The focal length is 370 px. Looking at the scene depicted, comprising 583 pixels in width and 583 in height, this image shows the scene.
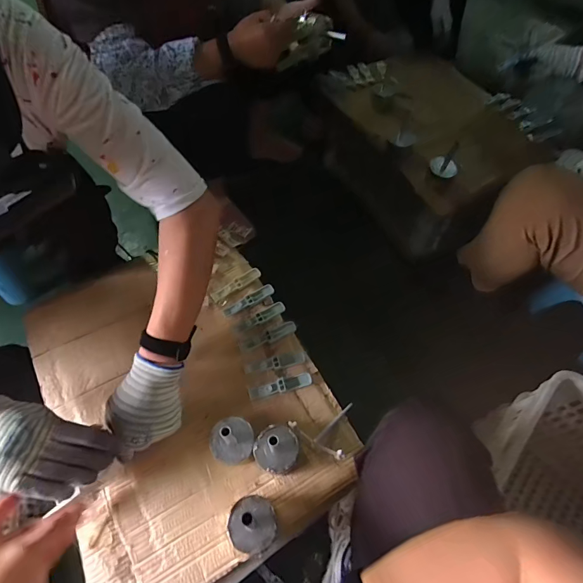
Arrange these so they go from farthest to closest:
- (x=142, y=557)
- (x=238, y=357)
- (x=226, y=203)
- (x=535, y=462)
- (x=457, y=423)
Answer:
(x=226, y=203)
(x=535, y=462)
(x=238, y=357)
(x=142, y=557)
(x=457, y=423)

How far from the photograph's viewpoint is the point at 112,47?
74.4 centimetres

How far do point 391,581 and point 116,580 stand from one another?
1.230 feet

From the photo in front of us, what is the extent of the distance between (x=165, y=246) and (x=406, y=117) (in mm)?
750

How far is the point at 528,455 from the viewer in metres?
0.910

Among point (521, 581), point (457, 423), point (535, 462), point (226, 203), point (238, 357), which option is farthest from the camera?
point (226, 203)

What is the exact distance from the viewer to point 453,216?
102.2 centimetres

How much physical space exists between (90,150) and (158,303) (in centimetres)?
21.5

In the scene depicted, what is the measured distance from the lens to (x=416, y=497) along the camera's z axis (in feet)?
1.253

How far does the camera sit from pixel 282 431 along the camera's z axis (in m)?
0.522

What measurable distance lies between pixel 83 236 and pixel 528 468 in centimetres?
114.1

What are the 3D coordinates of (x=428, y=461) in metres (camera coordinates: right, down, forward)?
(0.145, 0.180, 0.391)

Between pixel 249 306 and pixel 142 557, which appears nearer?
pixel 142 557

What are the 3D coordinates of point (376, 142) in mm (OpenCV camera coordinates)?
(253, -440, 1093)

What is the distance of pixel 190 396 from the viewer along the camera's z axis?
60.0 cm

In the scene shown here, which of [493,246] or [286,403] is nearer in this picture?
[286,403]

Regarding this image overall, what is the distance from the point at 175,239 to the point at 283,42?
1.689 ft

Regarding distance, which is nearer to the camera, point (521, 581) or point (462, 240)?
point (521, 581)

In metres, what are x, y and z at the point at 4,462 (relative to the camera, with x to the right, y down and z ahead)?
(-0.326, 0.195, 0.419)

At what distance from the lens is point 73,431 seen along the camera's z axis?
0.469m

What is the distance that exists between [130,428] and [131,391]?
0.160 feet

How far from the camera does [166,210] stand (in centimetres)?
49.9

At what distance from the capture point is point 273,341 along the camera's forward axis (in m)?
0.630
